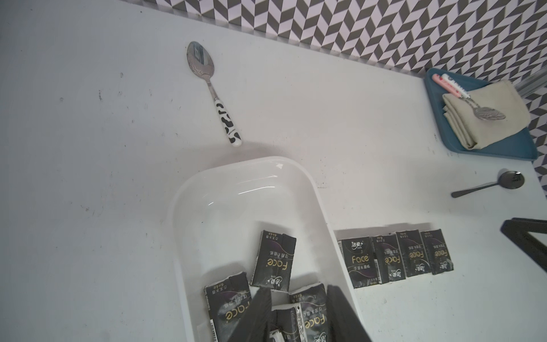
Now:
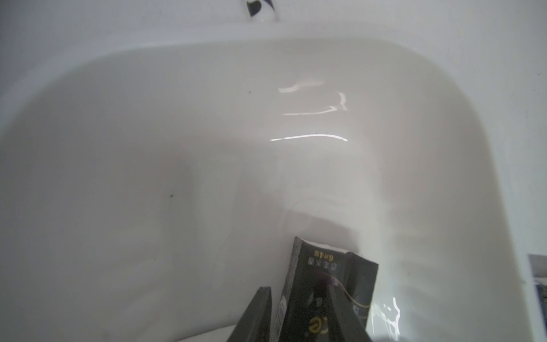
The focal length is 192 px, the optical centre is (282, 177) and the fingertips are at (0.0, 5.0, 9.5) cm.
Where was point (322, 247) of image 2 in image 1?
[272, 232]
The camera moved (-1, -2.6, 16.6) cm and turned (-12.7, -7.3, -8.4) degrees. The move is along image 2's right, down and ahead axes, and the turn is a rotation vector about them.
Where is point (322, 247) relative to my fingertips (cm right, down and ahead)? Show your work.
In image 1: (272, 232)
Lens distortion: small
Corrected for the turn = (272, 232) rotated by (12.7, 7.3, 8.4) degrees = (292, 188)
Parallax in y = 188 - 247 = -59 px
Pixels from centre = 188 - 177 = 11 px
Depth = (focal length * move down - pixels from centre * move ahead) / parallax = (192 * (-2.6) - 11 * 16.6) / (-59) = (-499.2 - 182.6) / (-59) = -681.8 / (-59) = 11.6 cm
Right of the camera ≈ 2.4 cm
Down from the camera ≈ 4.0 cm
From the fingertips = (right, down, depth) - fingertips = (2.4, 4.0, 11.6) - (0.0, 5.0, 9.5) = (2.4, -1.0, 2.1) cm
Is that point where the fingertips would close? no
